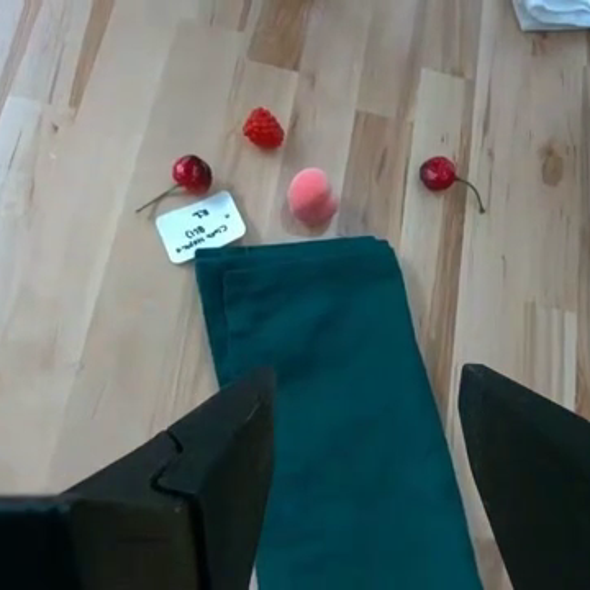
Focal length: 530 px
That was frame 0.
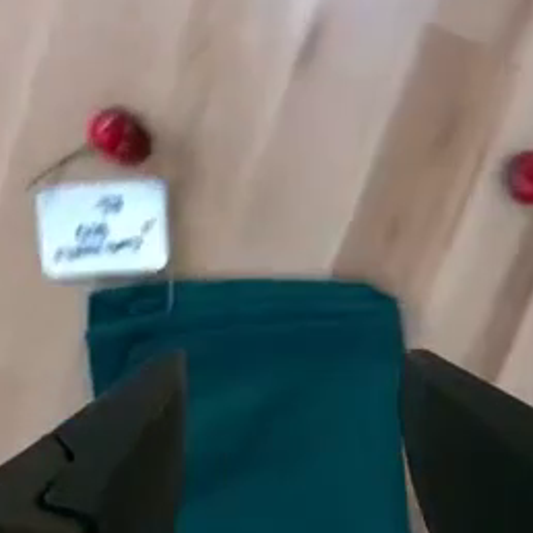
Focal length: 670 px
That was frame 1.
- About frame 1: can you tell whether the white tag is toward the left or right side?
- Left.
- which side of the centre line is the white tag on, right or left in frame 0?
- Left.
